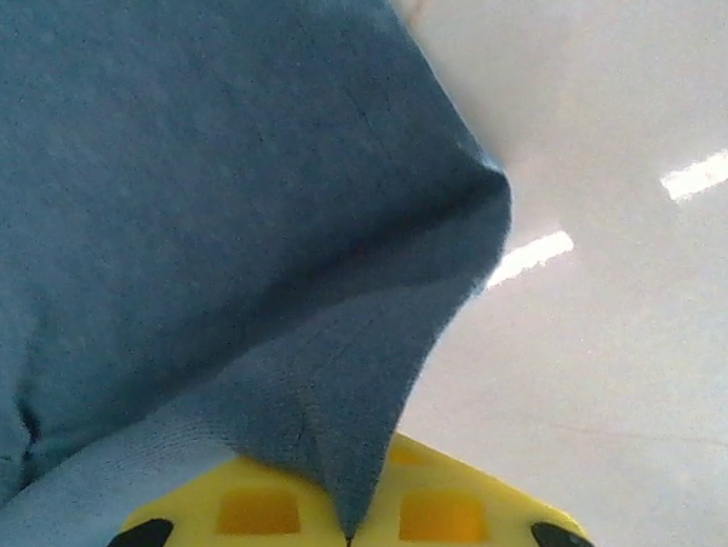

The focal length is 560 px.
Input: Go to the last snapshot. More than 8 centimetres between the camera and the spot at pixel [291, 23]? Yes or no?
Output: Yes
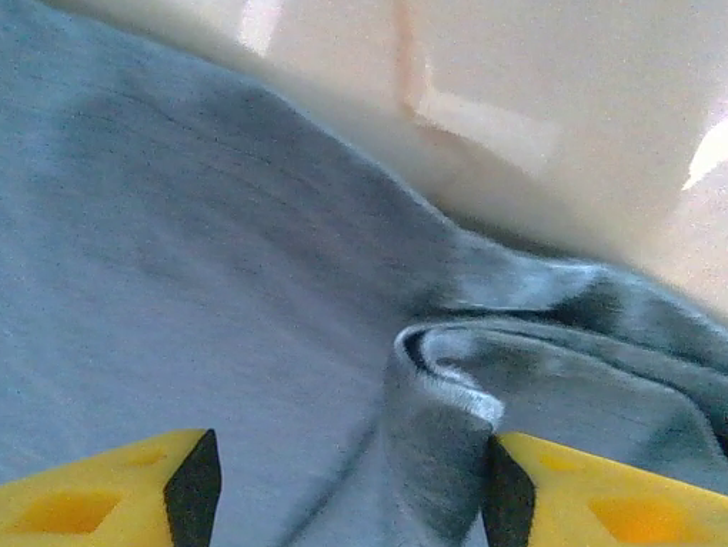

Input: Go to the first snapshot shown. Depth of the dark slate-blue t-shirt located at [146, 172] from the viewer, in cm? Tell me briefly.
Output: The camera is 13 centimetres from the dark slate-blue t-shirt located at [146, 172].
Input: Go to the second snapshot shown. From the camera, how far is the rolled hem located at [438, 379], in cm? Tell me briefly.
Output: It's 9 centimetres away.
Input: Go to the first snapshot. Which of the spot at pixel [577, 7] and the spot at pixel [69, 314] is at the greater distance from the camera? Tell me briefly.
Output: The spot at pixel [69, 314] sits farther back.
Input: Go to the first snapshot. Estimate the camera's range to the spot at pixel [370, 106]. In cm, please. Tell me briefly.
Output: Maybe 13 centimetres.
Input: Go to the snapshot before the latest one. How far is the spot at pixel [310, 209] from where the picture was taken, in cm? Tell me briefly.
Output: Somewhere near 14 centimetres.
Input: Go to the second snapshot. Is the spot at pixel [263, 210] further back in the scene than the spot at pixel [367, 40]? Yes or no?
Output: Yes
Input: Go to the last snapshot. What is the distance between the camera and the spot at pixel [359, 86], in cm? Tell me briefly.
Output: 7 centimetres.
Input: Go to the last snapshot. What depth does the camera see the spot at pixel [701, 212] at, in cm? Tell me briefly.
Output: The camera is 8 centimetres from the spot at pixel [701, 212].
